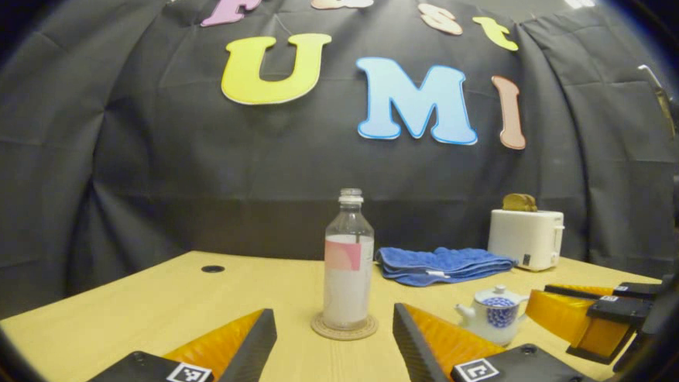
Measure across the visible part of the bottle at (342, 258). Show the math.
Real size ≈ 5.7 cm
Edges: (325, 258), (372, 259)
Size in pixels = √((372 − 325)² + (259 − 258)²) = 47 px
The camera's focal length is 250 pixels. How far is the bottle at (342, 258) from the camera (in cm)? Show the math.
Depth = focal length × real size / size in pixels = 250 × 5.7 / 47 = 30.3 cm
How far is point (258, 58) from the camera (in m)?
0.638
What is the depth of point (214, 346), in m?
0.090
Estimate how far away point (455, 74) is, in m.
0.647
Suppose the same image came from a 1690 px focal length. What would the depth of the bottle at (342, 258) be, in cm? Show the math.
Depth = focal length × real size / size in pixels = 1690 × 5.7 / 47 = 205.0 cm
